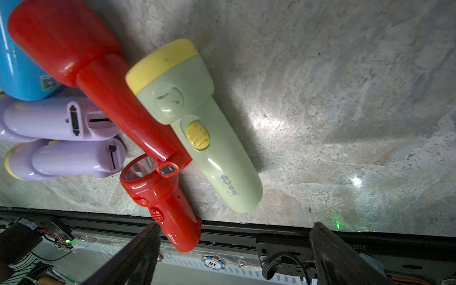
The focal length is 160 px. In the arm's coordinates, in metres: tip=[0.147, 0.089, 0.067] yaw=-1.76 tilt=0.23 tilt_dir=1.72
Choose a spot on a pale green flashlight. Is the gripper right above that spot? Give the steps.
Pale green flashlight: pixel (197, 127)
Spot straight below the gripper: (241, 195)
Error right in the picture ~ -0.029 m
Error up in the picture ~ 0.048 m
Picture right, in the arm's axes = (cos(yaw), sin(yaw)) = (cos(-1.76), sin(-1.76)) = (-0.188, -0.982)
Picture up, in the arm's axes = (-sin(yaw), cos(yaw)) = (0.982, -0.188)
Move = error right * picture right + error up * picture up = -0.029 * (-0.188, -0.982) + 0.048 * (0.982, -0.188) = (0.053, 0.019) m
Target = tip + move = (0.147, 0.089) + (0.053, 0.019) = (0.200, 0.108) m
Distance to move = sqrt(0.053**2 + 0.019**2) = 0.056 m
Lined up (within 0.02 m)? 0.056 >= 0.02, so no
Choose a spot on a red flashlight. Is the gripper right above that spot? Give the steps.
Red flashlight: pixel (119, 98)
Spot straight below the gripper: (241, 195)
Error right in the picture ~ -0.087 m
Error up in the picture ~ 0.060 m
Picture right, in the arm's axes = (cos(yaw), sin(yaw)) = (cos(-1.76), sin(-1.76)) = (-0.188, -0.982)
Picture up, in the arm's axes = (-sin(yaw), cos(yaw)) = (0.982, -0.188)
Move = error right * picture right + error up * picture up = -0.087 * (-0.188, -0.982) + 0.060 * (0.982, -0.188) = (0.075, 0.074) m
Target = tip + move = (0.147, 0.089) + (0.075, 0.074) = (0.222, 0.163) m
Distance to move = sqrt(0.075**2 + 0.074**2) = 0.105 m
Lined up (within 0.02 m)? 0.105 >= 0.02, so no
